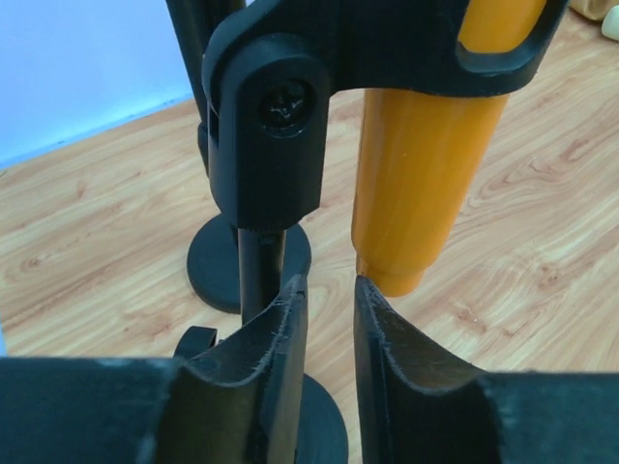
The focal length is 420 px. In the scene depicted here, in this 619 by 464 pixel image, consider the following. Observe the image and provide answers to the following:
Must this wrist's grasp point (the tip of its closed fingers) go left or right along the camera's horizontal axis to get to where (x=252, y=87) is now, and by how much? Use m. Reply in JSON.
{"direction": "left", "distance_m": 0.019}

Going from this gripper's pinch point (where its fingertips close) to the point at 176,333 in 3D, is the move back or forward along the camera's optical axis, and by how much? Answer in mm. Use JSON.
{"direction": "forward", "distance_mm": 194}

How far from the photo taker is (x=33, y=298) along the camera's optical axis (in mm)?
372

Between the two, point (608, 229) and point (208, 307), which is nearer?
point (208, 307)

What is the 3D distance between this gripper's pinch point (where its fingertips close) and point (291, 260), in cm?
21.8

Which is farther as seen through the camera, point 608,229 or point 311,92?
point 608,229

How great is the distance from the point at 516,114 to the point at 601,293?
24.6cm

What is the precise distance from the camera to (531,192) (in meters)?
0.41

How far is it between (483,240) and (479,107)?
312 millimetres

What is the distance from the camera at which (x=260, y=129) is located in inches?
3.59

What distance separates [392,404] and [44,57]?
1.751ft

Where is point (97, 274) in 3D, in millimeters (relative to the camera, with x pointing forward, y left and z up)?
(384, 189, -38)

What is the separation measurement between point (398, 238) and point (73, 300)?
1.101 feet

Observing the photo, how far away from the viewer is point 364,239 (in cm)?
13.9

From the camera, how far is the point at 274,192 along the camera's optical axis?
104mm

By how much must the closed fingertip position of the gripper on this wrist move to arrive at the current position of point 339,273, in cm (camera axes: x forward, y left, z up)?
(22.1, -2.0, -1.8)

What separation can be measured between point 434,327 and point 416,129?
10.34 inches

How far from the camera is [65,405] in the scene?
0.03 m

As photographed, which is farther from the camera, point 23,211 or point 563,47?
point 563,47

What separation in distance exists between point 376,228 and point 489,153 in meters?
0.38

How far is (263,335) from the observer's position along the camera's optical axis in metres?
0.09

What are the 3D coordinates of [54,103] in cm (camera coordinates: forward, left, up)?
(49.2, 29.0, 14.6)

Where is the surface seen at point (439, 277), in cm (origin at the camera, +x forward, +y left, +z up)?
(36.2, -11.5, -4.0)

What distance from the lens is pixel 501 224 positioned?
0.39m

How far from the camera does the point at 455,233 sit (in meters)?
0.39

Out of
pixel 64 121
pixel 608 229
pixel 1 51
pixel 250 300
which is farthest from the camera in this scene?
pixel 64 121

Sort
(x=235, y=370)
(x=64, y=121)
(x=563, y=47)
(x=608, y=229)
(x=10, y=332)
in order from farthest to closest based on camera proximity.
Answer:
(x=563, y=47)
(x=64, y=121)
(x=608, y=229)
(x=10, y=332)
(x=235, y=370)
